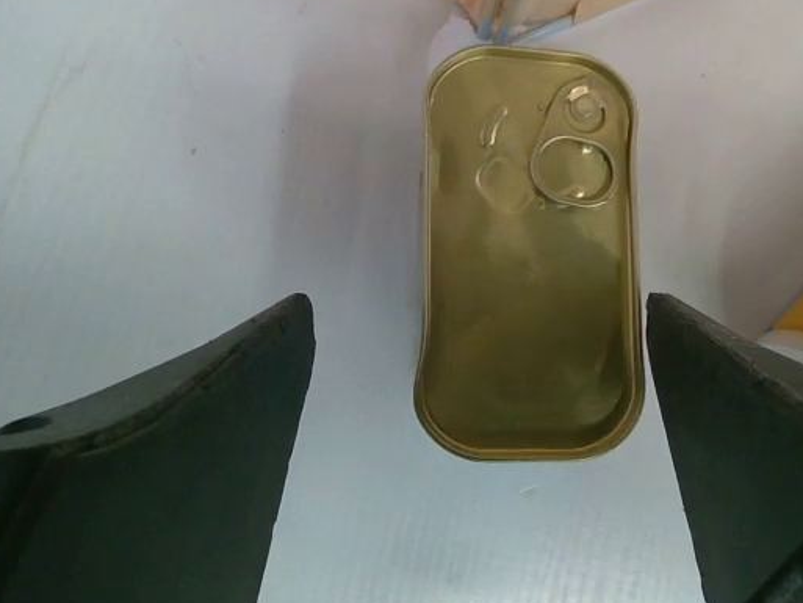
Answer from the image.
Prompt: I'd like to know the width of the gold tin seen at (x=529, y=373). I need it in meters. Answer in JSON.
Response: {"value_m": 0.050}

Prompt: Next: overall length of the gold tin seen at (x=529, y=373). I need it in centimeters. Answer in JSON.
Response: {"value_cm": 9.6}

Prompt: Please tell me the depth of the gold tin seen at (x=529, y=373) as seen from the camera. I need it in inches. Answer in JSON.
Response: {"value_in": 5.5}

